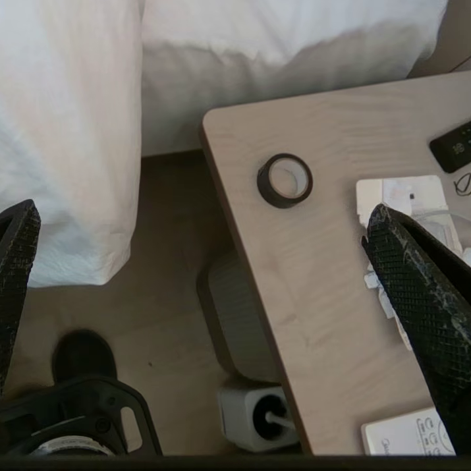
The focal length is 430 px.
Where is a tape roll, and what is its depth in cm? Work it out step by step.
Pixel: (286, 180)
Edge pixels: (265, 200), (304, 162)
Apparent span = √((304 − 265)² + (200 − 162)²) = 54 px
True span ≈ 5.9 cm
Distance = focal length × true span / apparent span = 430 × 5.9 / 54 = 47.0 cm
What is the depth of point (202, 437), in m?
0.90
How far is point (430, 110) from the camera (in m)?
0.56
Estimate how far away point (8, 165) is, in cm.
32.7
